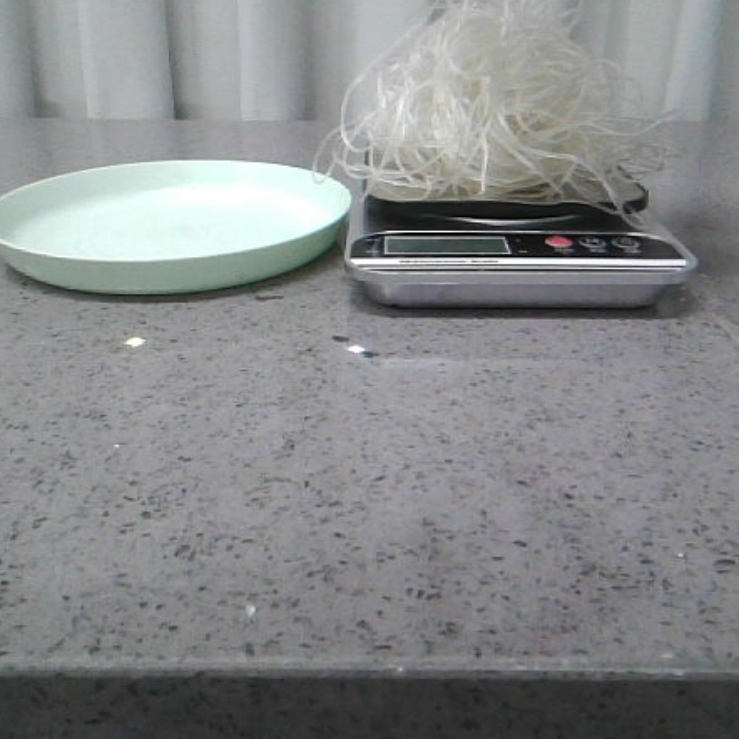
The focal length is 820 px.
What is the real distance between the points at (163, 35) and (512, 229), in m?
0.51
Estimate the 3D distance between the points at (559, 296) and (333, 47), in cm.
55.9
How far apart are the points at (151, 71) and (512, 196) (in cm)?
50.1
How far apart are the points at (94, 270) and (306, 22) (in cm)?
52.4
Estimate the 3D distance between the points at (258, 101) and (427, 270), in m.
0.47
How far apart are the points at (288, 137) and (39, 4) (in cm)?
27.8
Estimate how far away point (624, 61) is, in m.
0.80
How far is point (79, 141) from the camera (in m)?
0.84
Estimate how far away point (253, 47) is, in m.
0.74
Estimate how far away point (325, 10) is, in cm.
80.2
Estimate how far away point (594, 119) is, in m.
0.81
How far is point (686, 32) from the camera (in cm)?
73.3
